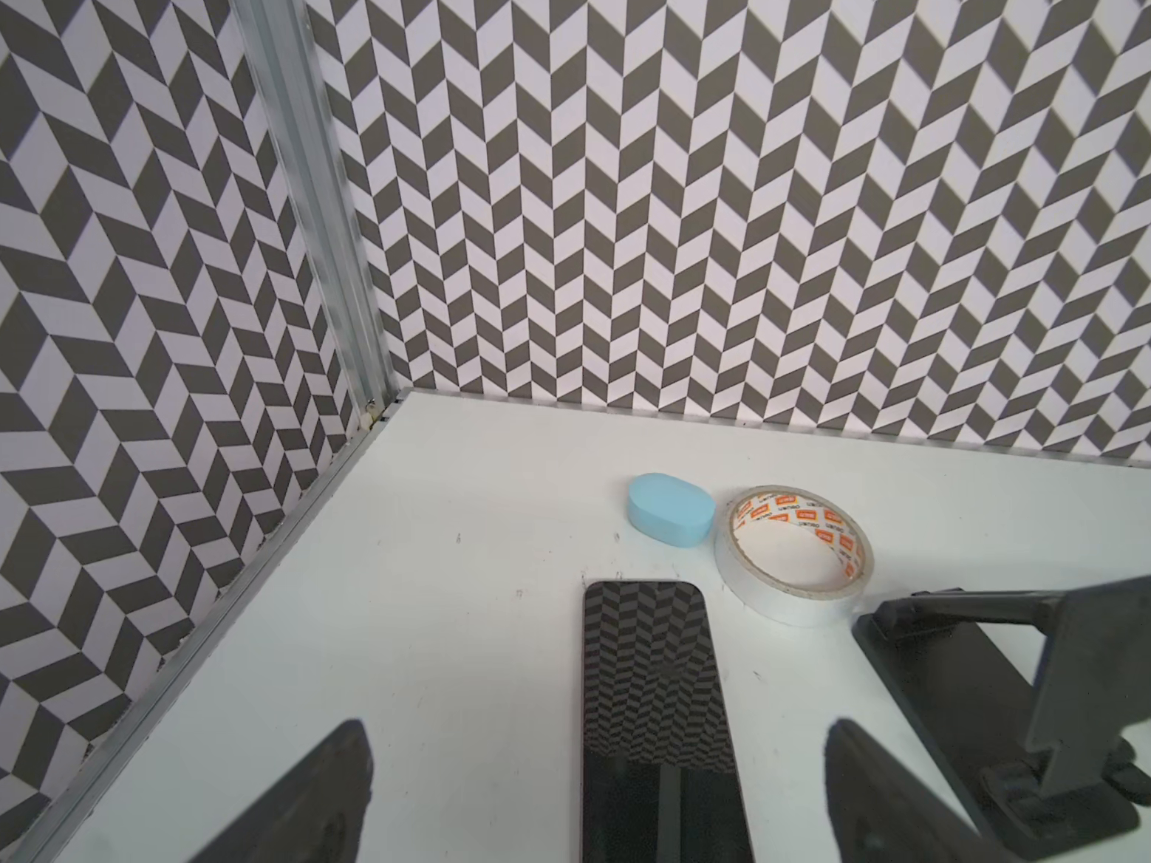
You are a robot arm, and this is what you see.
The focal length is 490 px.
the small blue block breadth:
6 cm.
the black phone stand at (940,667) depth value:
27 cm.
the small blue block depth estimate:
33 cm.
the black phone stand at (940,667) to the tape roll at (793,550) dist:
10 cm.
